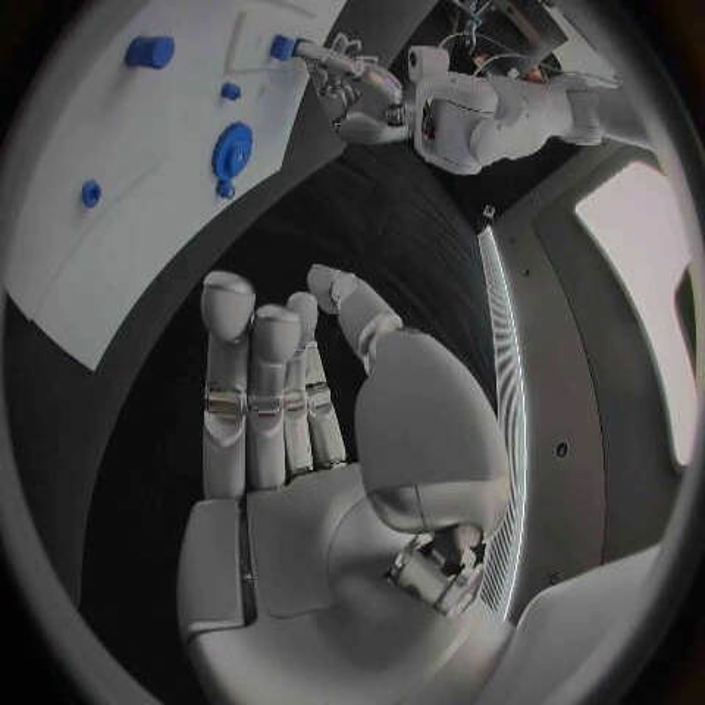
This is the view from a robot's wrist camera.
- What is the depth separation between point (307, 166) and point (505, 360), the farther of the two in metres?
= 1.40
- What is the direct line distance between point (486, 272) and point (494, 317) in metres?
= 0.72
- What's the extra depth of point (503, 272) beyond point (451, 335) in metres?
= 0.84
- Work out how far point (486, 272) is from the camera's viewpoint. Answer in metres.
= 2.47
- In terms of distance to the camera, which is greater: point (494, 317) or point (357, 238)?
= point (494, 317)
